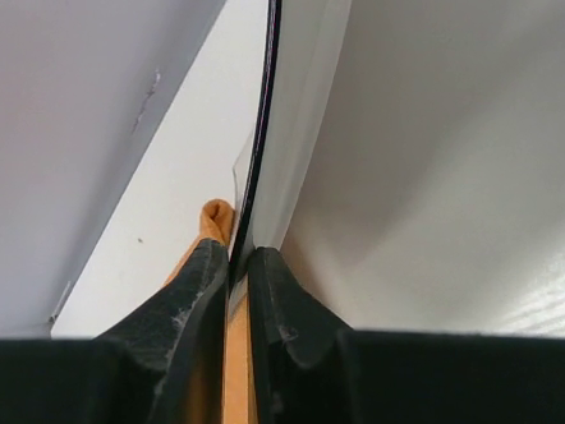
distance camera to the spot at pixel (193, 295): 10 cm
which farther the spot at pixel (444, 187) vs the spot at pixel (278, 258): The spot at pixel (444, 187)
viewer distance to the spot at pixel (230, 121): 38 cm
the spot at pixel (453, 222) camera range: 23 cm
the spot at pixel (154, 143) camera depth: 50 cm
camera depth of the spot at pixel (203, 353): 8 cm
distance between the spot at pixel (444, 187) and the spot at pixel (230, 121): 20 cm
